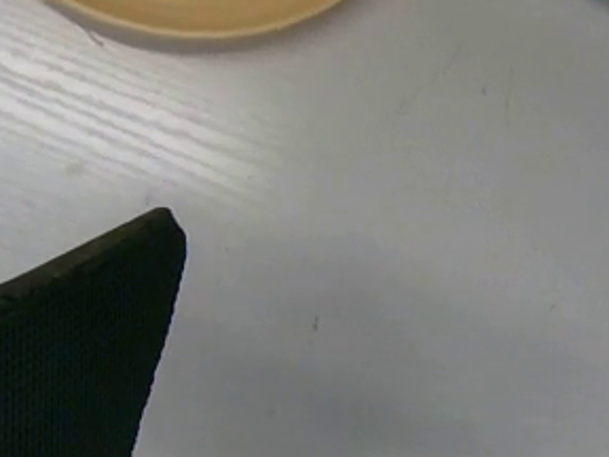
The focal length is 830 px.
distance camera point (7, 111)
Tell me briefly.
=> The distance between the lens and point (7, 111) is 0.332 m.
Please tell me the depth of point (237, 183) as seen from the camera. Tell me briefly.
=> The depth of point (237, 183) is 0.345 m.
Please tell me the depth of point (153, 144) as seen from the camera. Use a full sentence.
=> As far as I can tell, point (153, 144) is 0.340 m from the camera.
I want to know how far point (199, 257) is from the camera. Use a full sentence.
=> From the viewpoint of this photo, point (199, 257) is 0.344 m away.
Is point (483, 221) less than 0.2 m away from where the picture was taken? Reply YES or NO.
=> NO.
